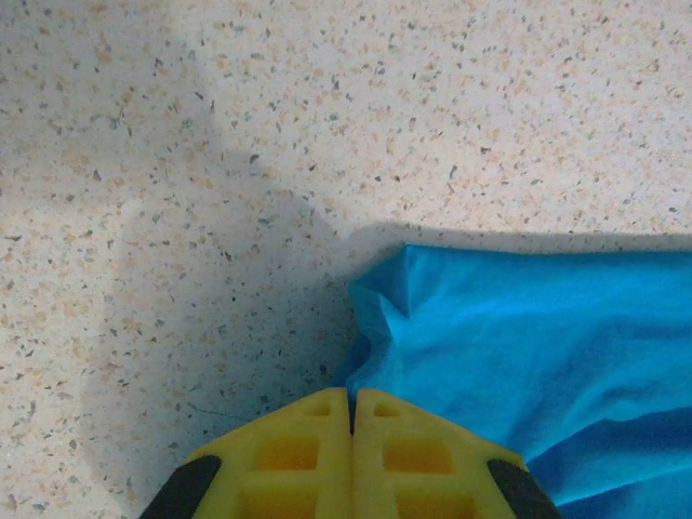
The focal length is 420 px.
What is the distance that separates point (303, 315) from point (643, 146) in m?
0.187

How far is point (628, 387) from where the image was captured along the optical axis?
0.203 meters

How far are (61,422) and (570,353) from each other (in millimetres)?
217

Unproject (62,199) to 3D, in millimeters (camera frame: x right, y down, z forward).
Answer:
(-105, -22, 153)

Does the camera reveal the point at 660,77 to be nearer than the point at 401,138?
No

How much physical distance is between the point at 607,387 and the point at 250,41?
0.730 feet

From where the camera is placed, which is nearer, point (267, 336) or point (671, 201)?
point (267, 336)

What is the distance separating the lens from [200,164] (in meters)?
0.163

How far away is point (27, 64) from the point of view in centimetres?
14.9

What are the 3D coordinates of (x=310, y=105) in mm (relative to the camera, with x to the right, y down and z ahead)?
(-14, -63, 171)

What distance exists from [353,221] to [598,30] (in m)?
0.152

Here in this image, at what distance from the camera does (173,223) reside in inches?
6.38

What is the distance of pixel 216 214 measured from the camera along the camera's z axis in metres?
0.165

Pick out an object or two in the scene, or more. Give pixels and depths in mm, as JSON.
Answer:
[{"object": "speckled tabletop", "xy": [216, 162], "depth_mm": 165}, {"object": "teal-blue t-shirt", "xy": [519, 335], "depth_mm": 192}]

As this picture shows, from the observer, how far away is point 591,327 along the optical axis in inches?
7.85

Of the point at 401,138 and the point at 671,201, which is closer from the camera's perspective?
the point at 401,138

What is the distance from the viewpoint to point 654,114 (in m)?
0.208

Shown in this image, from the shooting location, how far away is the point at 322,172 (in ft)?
0.570
